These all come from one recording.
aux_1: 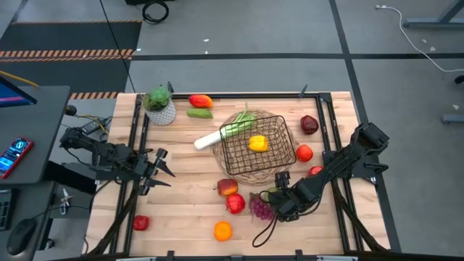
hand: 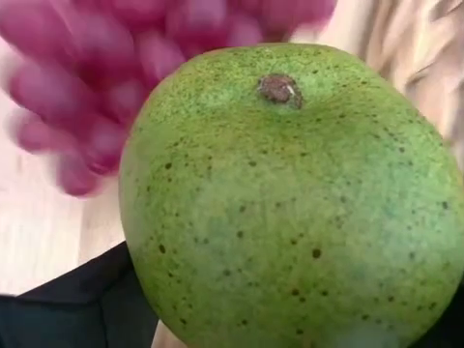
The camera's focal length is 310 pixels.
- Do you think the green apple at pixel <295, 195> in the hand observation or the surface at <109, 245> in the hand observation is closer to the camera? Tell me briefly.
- Looks like the green apple at pixel <295, 195> in the hand observation.
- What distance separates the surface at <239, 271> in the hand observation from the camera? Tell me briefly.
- Maybe 54 mm.
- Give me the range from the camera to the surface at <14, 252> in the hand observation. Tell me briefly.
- Looks like 143 mm.
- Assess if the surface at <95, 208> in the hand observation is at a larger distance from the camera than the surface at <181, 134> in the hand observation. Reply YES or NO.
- YES
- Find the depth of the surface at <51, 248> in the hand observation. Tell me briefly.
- Estimated at 145 mm.
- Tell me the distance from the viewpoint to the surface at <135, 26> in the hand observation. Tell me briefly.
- Estimated at 97 mm.
